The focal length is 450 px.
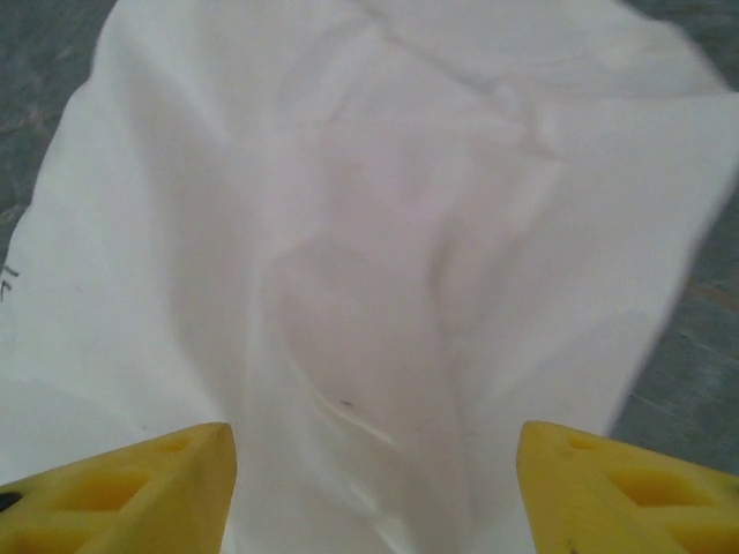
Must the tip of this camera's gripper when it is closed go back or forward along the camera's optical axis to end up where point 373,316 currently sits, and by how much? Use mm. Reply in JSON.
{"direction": "forward", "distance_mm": 79}

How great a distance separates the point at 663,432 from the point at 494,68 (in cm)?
15.1

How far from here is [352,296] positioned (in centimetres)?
17.4

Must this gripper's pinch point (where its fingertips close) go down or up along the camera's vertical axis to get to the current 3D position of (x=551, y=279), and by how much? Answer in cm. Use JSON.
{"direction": "up", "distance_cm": 3.3}

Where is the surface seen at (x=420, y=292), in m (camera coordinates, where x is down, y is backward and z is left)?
(0.007, -0.172, -0.018)

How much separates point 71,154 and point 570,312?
8.47 inches

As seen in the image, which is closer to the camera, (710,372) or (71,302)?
(710,372)

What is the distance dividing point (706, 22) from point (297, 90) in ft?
0.543

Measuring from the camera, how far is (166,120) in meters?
0.191

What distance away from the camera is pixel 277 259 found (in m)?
0.179

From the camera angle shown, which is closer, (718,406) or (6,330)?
(718,406)

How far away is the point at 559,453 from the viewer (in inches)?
2.97

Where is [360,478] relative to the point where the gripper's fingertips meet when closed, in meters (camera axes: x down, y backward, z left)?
(0.040, -0.071, 0.005)

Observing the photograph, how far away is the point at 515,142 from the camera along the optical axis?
17.7cm

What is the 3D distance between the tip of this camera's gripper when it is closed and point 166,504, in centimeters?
4.2

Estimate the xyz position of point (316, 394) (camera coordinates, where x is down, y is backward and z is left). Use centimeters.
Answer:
(4.6, -17.0, 2.2)

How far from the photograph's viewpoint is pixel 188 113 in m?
0.191

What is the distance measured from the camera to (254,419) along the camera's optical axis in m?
0.171

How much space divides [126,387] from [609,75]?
0.227 meters

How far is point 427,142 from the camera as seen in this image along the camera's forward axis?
7.09 inches

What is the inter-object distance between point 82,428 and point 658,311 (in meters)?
0.224

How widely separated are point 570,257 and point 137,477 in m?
0.153

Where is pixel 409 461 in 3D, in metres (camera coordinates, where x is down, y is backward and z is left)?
(0.068, -0.164, -0.013)

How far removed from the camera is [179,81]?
19.2cm
